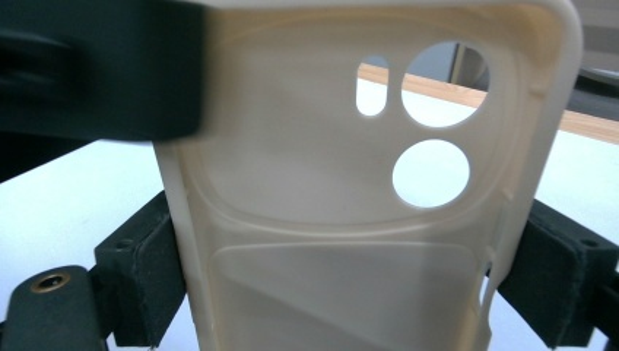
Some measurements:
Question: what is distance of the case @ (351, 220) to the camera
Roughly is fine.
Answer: roughly 7 centimeters

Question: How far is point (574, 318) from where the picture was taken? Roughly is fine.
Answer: roughly 6 centimeters

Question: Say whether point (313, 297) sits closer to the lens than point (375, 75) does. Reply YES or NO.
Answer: YES

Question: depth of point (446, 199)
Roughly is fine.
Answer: roughly 28 centimeters

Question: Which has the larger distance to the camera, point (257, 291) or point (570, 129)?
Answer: point (570, 129)

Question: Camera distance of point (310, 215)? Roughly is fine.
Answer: roughly 7 centimeters

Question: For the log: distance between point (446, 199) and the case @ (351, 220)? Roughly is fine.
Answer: roughly 23 centimeters

